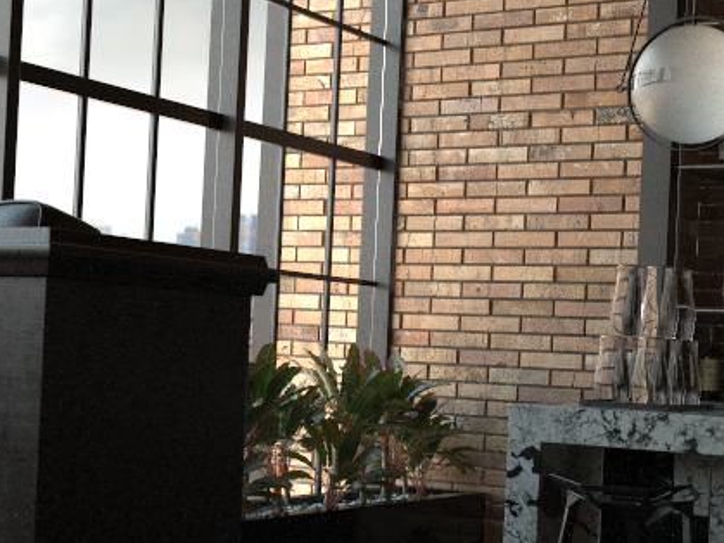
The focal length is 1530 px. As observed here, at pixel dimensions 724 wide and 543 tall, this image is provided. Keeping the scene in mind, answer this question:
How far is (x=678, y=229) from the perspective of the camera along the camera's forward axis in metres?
6.22

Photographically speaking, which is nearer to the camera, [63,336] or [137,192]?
[63,336]

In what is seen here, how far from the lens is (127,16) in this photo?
533 cm

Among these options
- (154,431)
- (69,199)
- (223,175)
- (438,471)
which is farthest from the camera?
(438,471)

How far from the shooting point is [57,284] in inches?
71.7

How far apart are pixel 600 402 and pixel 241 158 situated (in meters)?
1.92

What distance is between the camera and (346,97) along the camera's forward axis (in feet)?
21.7

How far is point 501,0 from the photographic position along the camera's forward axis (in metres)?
6.65

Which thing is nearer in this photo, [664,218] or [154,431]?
[154,431]

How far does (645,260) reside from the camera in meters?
6.23

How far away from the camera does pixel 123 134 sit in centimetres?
532

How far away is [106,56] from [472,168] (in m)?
1.99

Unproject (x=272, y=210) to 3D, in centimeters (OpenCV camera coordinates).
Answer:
(-36, -24, 613)

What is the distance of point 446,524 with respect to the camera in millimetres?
6200

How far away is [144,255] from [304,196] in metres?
4.43

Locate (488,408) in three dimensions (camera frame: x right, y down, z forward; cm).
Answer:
(53, 59, 655)

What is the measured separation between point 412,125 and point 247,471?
234cm

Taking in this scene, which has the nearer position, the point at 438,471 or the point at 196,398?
the point at 196,398

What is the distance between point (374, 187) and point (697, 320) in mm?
1502

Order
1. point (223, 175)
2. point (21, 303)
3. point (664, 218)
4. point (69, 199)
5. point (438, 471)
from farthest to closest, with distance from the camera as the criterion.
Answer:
point (438, 471)
point (664, 218)
point (223, 175)
point (69, 199)
point (21, 303)

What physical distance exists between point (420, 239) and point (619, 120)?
1.01 meters

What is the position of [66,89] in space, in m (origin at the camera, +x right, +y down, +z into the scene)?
(-0.98, -0.60, 5.04)

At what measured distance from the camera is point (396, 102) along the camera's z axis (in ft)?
22.5
